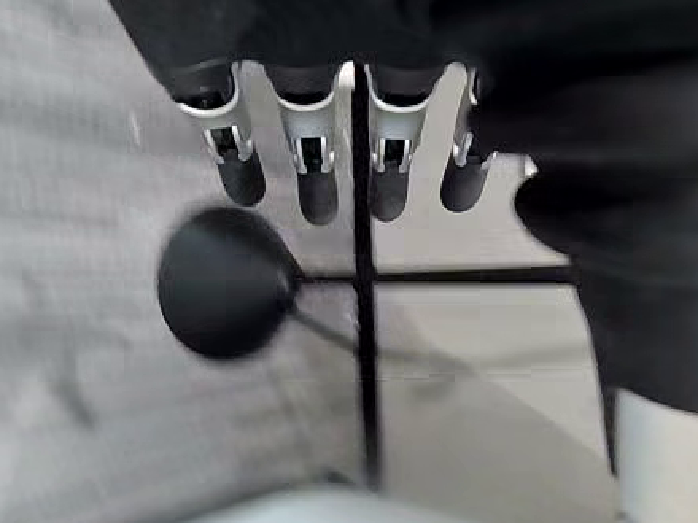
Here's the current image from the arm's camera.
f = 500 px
How much more distant than pixel <628, 385> is pixel <306, 204>? Roughly is fine.
About 4 inches further away.
Is pixel <674, 236> or is pixel <293, 441> the farther one from the camera?
Pixel <293, 441> is farther.
Find the distance between pixel <108, 393> and the camera. Roughly is fine.
Roughly 23 inches from the viewpoint.
what's the real distance pixel <108, 393> to pixel <515, 8>
Roughly is fine.
Estimated: 26 inches.
depth of pixel <515, 8>
Roughly is fine.
Estimated at 2 inches.
